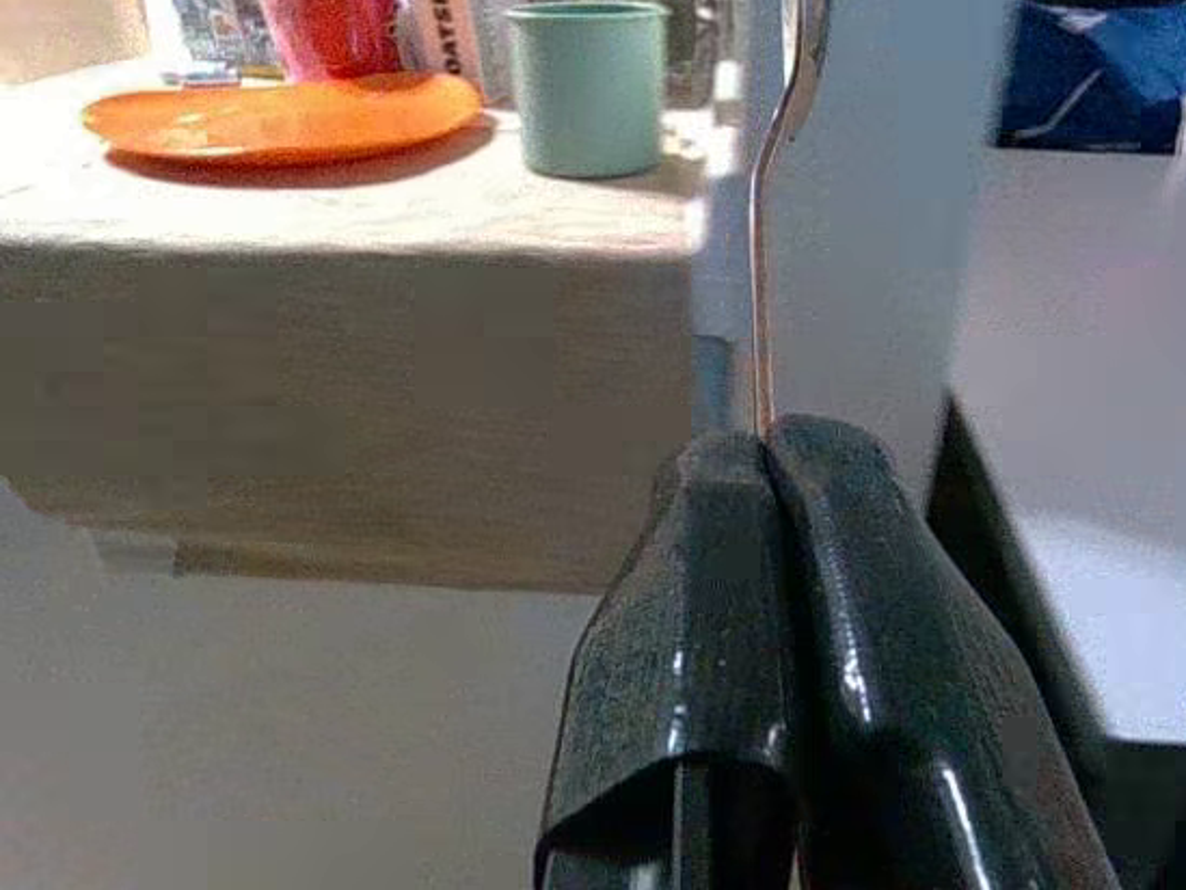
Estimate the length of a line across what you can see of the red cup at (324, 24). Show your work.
True size: about 8.8 cm
Opposite edges: (271, 28), (394, 21)
Size in the image = sqrt((394 - 271)^2 + (28 - 21)^2) = 123 px
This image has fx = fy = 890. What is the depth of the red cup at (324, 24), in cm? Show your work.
Distance = focal length * true size / size in the image = 890 * 8.8 / 123 = 63.7 cm
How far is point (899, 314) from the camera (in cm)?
33.5
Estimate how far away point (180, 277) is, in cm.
34.5
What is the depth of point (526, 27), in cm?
40.7
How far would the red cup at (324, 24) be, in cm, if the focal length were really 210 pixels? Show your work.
Distance = focal length * true size / size in the image = 210 * 8.8 / 123 = 15.0 cm
